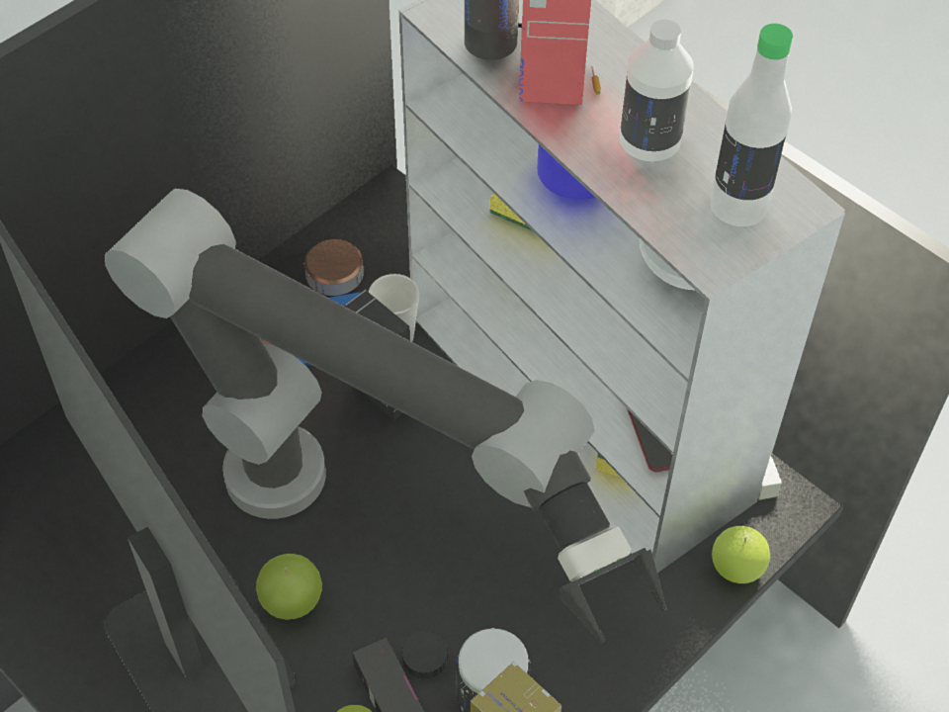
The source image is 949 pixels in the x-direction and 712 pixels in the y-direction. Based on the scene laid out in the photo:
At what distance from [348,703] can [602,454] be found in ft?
1.431

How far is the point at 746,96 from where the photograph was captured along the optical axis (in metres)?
1.437

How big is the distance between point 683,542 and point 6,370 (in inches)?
35.70

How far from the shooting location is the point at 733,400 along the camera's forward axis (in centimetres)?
173.2

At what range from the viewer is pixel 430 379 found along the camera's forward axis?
69.45 inches

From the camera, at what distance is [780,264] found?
1.554m

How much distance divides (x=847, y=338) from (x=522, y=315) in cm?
46.2

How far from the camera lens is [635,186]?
1590 mm

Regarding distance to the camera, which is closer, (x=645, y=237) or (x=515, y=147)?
(x=645, y=237)

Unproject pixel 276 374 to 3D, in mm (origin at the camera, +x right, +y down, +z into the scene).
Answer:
(-243, 22, 1881)

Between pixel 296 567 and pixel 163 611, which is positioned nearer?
pixel 163 611

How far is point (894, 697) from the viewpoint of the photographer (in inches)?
99.86

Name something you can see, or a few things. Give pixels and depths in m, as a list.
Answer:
- can (333, 267): 2.225 m

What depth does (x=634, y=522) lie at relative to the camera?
201.3 cm

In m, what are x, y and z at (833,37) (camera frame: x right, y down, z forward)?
(0.814, -0.722, 3.471)

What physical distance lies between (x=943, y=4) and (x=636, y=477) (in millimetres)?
2106

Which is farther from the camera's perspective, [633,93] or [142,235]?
[142,235]

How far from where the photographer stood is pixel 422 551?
1992 mm
